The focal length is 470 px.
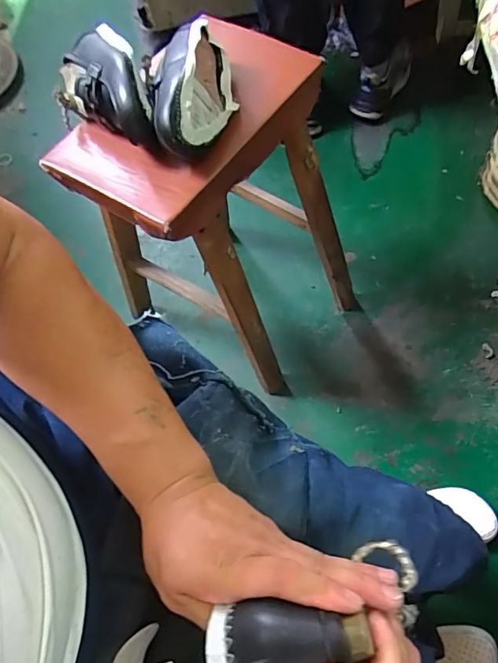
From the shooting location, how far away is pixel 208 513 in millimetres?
296

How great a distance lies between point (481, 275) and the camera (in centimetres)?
109.4

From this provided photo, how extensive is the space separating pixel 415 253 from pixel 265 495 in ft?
3.032

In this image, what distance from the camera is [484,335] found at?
3.344 ft

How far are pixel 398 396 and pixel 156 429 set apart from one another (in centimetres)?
77.7

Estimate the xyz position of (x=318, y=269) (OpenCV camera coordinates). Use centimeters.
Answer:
(17.5, -14.3, 115.6)

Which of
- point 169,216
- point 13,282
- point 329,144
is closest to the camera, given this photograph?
point 13,282

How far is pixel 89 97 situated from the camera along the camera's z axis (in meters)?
0.686

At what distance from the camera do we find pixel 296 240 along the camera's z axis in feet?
3.931

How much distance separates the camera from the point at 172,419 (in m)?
0.341

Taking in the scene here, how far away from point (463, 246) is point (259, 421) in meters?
0.931

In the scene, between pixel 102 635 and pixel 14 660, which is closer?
pixel 14 660

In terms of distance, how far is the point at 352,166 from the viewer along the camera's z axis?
131.8 cm

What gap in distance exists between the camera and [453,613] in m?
0.771

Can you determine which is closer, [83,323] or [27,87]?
[83,323]

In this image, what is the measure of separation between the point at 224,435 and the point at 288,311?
77.3 centimetres

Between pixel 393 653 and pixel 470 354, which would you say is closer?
pixel 393 653

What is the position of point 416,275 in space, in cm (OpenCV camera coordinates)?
(41.1, -13.2, 112.5)

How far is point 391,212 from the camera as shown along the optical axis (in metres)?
1.242

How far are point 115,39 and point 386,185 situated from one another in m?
0.793

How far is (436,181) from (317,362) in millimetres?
594

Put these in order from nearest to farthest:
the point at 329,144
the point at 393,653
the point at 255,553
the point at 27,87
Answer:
the point at 393,653 < the point at 255,553 < the point at 329,144 < the point at 27,87

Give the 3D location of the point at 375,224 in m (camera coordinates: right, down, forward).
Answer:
(0.340, -0.276, 1.251)
